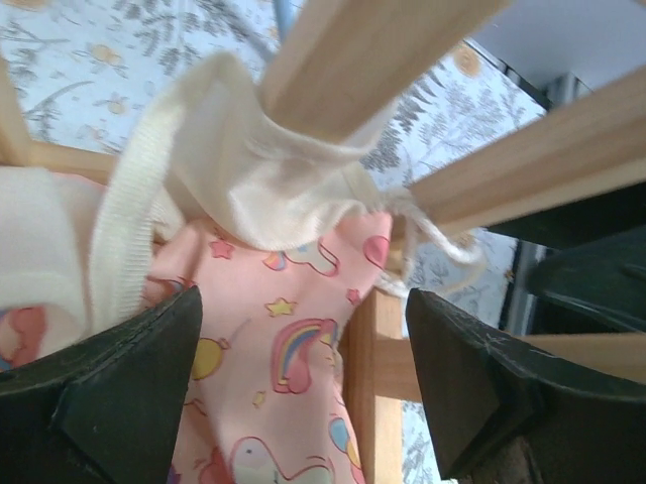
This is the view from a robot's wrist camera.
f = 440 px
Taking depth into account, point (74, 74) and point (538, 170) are 299 millimeters apart.
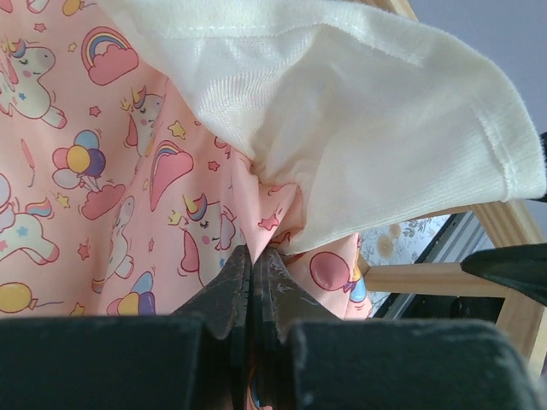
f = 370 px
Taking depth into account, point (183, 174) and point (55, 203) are 121 millimeters apart.
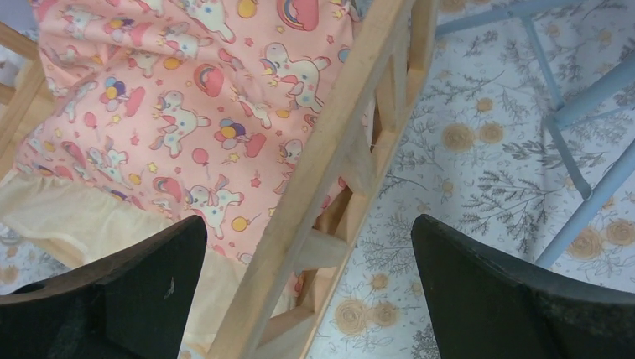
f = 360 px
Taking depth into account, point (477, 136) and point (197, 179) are 347 millimeters apart.
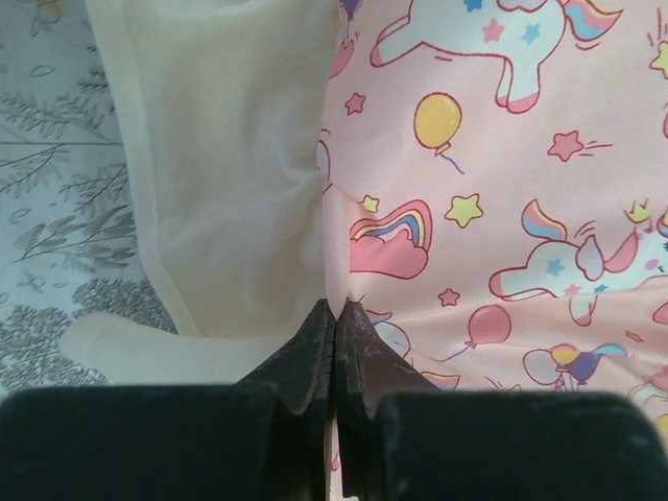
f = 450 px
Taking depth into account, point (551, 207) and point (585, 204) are 14 millimeters apart.
